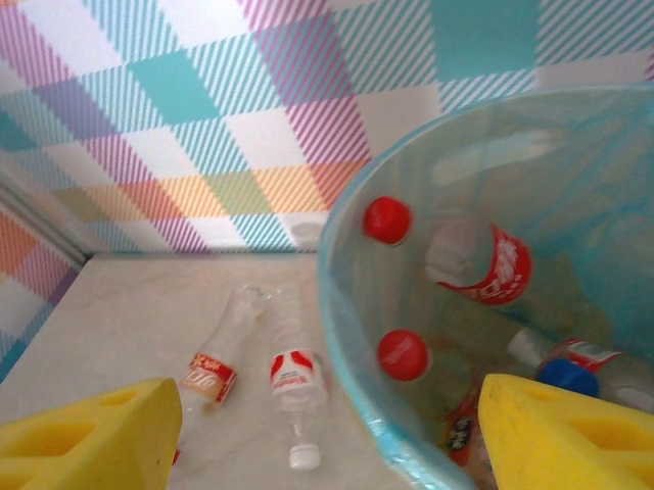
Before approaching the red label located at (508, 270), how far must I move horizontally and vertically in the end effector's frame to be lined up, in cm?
Right by 13.1 cm, down by 6.9 cm
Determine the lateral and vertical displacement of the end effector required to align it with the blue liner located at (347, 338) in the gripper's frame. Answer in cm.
Right by 1.1 cm, down by 5.6 cm
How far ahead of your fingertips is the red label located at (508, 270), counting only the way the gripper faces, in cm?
18.3 cm
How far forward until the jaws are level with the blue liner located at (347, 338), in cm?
9.0 cm
